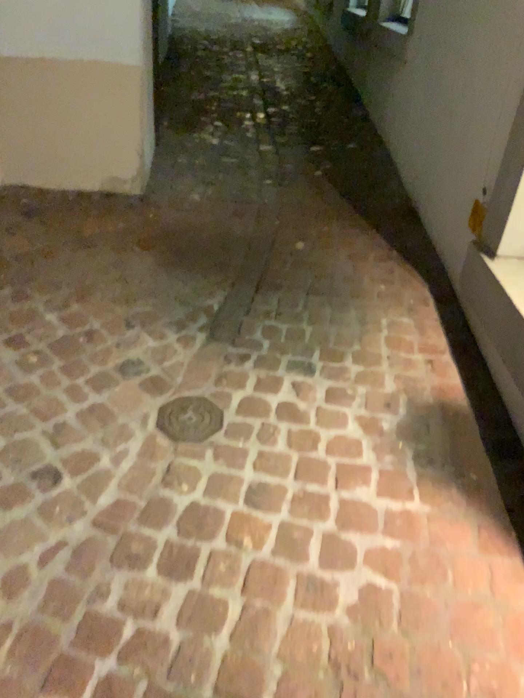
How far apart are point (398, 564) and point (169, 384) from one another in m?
0.86

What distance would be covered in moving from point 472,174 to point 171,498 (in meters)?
1.67

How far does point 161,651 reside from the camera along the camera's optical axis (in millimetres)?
1168

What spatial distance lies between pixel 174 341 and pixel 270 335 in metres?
0.34

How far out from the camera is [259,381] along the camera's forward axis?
1.87 metres

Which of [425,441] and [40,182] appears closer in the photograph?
[425,441]

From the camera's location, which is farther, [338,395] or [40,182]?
[40,182]

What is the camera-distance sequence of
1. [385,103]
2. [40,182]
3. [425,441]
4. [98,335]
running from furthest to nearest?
[385,103], [40,182], [98,335], [425,441]

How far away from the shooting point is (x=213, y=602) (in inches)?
49.3

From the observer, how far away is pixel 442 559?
137cm

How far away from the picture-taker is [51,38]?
243 centimetres

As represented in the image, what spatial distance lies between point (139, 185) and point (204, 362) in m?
1.30

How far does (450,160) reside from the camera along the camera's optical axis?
8.24 feet

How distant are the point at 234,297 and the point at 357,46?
323cm

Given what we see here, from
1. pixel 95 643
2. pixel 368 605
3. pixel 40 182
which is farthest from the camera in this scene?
pixel 40 182

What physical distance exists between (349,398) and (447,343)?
0.50 meters

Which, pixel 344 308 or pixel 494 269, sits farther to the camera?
pixel 344 308

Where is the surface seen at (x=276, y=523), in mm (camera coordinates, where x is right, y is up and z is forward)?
(36, -445, 1423)

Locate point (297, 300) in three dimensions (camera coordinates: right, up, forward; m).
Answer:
(0.14, 0.16, 2.28)

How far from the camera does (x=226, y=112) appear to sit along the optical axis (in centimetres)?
429

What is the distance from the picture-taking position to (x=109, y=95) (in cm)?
258

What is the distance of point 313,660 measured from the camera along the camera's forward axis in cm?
118

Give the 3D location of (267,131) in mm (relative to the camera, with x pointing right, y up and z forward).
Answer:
(45, 1448, 4000)
